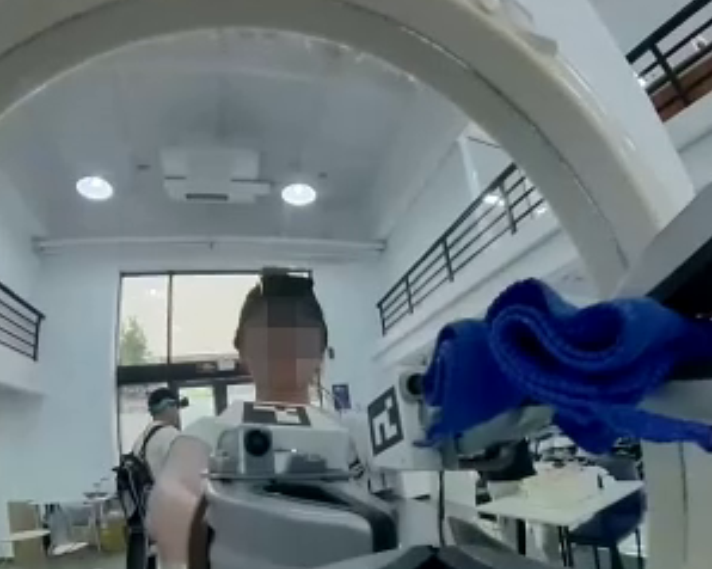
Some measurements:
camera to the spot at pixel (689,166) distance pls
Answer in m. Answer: 1.647
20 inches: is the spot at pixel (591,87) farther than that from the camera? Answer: no
